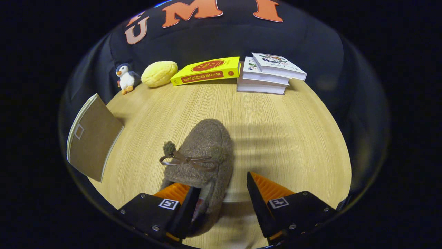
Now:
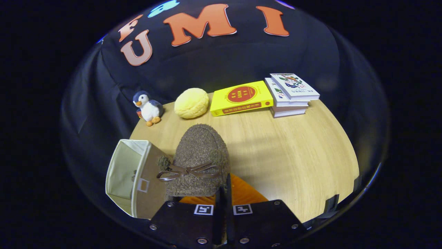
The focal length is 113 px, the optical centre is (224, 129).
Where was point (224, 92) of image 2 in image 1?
[194, 65]
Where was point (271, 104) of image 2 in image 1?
[236, 75]
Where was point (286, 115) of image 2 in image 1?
[255, 91]
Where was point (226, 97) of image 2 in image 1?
[191, 68]
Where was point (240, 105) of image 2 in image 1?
[199, 73]
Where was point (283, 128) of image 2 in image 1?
[244, 103]
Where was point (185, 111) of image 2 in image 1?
[148, 78]
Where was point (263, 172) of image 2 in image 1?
hidden
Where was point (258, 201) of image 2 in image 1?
on the gripper
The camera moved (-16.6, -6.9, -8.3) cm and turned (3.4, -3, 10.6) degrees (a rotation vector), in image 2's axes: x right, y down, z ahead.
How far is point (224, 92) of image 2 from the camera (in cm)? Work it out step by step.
In image 1: (194, 65)
Lens distortion: too large to triangulate
Depth by eye ≈ 54.1 cm
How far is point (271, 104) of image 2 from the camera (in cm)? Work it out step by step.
In image 1: (236, 75)
Lens distortion: too large to triangulate
Depth by eye ≈ 41.9 cm
